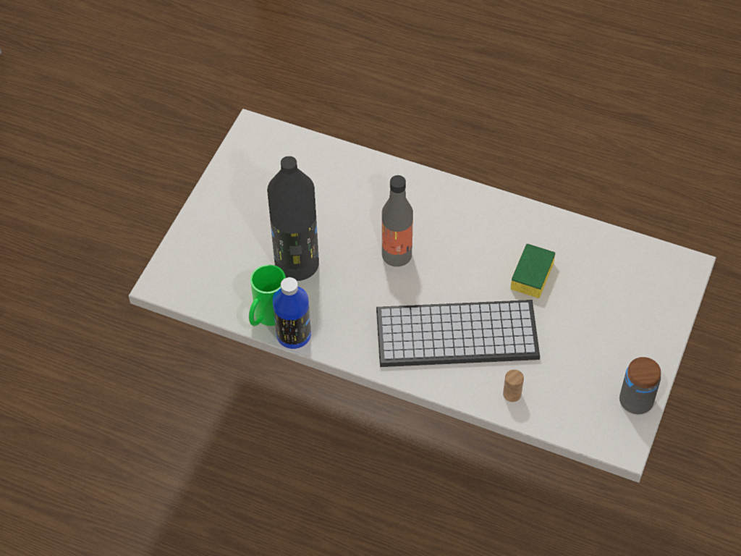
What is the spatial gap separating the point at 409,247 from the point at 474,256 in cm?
13.6

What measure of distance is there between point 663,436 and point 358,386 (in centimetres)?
73.9

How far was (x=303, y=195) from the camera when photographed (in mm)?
2688

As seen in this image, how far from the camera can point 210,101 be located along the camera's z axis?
162.48 inches

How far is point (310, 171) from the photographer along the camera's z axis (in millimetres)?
3037

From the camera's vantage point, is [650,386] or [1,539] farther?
[1,539]

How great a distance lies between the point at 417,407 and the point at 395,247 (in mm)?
806

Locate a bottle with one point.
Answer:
(291, 315)

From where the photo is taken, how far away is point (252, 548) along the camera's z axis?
3.352 metres

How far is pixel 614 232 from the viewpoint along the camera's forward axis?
2.943 meters

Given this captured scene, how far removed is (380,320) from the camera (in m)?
2.810

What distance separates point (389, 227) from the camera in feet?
9.188

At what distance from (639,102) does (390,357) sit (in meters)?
1.659

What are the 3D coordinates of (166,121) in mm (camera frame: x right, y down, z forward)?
(-565, -434, 4087)

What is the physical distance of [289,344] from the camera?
9.116ft

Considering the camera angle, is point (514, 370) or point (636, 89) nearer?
point (514, 370)

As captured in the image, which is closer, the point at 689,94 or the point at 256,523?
the point at 256,523

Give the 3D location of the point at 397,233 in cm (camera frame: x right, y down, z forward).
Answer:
(5.2, -8.5, 280.9)
